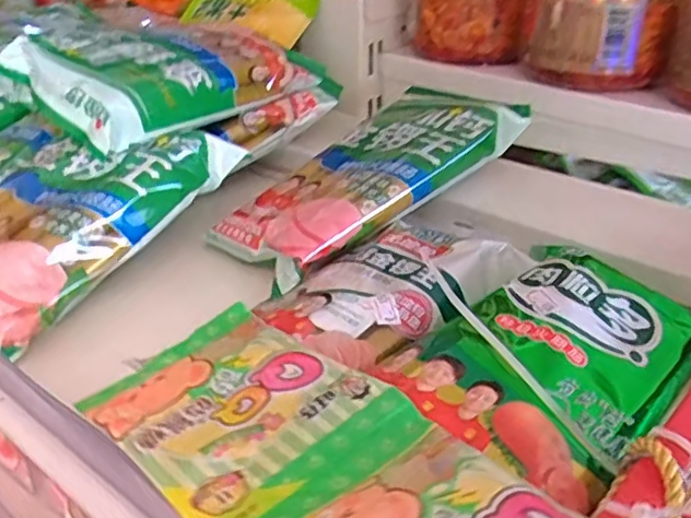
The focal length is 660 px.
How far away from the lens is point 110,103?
404 mm

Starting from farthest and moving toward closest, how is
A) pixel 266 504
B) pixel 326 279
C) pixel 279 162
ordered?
pixel 279 162 → pixel 326 279 → pixel 266 504

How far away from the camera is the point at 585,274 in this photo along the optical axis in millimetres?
327

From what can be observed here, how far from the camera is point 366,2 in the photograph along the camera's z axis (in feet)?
1.840

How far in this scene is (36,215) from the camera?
0.375 meters

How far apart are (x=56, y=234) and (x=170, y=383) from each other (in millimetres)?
141

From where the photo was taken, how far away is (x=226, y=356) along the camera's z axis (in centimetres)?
28.6

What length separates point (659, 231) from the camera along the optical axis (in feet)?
1.333

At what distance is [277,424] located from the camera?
249 mm

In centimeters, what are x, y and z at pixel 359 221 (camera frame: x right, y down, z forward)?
(0.8, -2.2, 38.9)

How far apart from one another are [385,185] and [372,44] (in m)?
0.235

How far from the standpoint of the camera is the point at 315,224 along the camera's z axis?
0.385 metres

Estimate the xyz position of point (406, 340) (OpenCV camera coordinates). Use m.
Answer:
(0.029, 0.038, 0.313)

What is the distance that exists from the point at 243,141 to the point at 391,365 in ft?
0.923

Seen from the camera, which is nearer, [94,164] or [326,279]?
[326,279]

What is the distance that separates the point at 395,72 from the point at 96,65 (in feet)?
0.860

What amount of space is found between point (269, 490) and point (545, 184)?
0.314 meters

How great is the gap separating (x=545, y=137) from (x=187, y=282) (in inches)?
11.62

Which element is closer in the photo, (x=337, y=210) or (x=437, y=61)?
(x=337, y=210)

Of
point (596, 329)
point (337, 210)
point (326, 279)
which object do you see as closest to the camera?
point (596, 329)

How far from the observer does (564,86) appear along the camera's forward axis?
48.4cm

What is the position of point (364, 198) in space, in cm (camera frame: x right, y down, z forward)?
(1.1, -3.6, 39.3)

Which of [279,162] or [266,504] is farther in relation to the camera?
[279,162]
